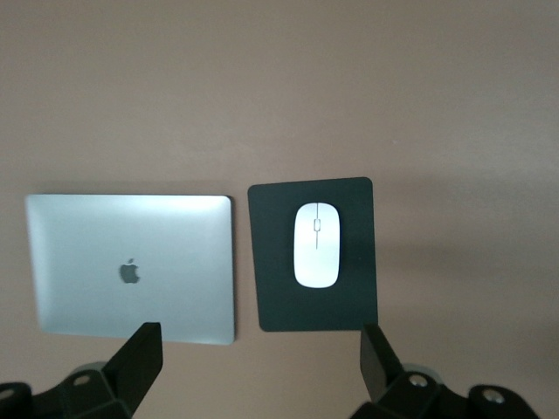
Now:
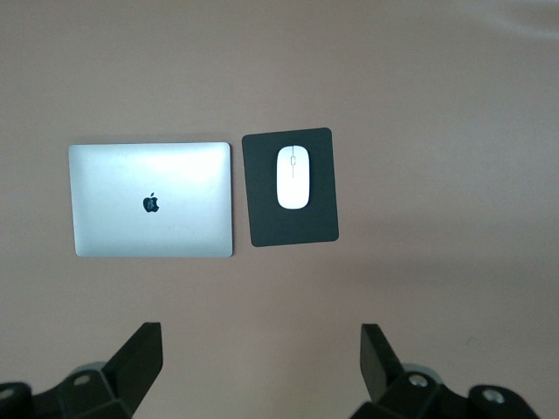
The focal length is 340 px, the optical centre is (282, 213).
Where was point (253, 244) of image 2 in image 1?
[262, 328]
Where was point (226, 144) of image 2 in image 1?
[226, 198]
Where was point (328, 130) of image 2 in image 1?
[368, 181]
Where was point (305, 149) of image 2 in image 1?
[334, 208]
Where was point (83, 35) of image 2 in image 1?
[39, 49]
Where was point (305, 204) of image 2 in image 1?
[332, 282]
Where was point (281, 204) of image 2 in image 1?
[300, 281]
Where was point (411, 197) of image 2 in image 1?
[484, 276]
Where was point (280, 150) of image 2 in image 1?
[300, 208]
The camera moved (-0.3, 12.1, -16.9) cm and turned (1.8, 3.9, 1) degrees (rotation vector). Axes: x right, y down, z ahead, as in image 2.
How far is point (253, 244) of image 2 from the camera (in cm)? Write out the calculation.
Same point in image 1: (262, 328)
Lens distortion: small
With the camera's turn undone = (262, 328) rotated by (-1.8, -3.9, -1) degrees = (240, 341)
Disparity in y = 341 - 244 = 97 px
Pixels from centre = 341 - 213 = 128 px
Depth = (focal length × move down - pixels from centre × move ahead) / disparity = (340 × 12.1 - 128 × (-16.9)) / 97 = (4114 - (-2163.2)) / 97 = 6277.2 / 97 = 64.7 cm
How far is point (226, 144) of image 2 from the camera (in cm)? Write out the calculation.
Same point in image 1: (226, 198)
Lens distortion: small
With the camera's turn undone = (226, 198) rotated by (-1.8, -3.9, -1) degrees = (202, 210)
Disparity in y = 210 - 144 = 66 px
Pixels from centre = 210 - 213 = -3 px
Depth = (focal length × move down - pixels from centre × move ahead) / disparity = (340 × 12.1 - (-3) × (-16.9)) / 66 = (4114 - 50.7) / 66 = 4063.3 / 66 = 61.6 cm
